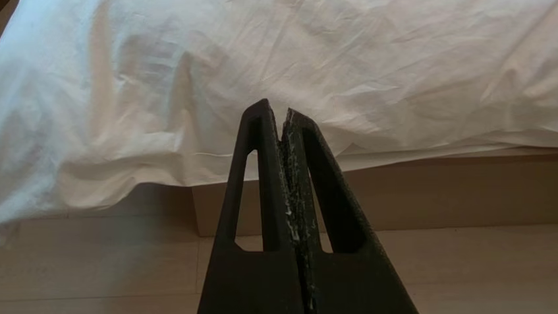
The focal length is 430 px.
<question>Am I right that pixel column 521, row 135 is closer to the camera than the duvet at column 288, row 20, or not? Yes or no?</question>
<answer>no</answer>
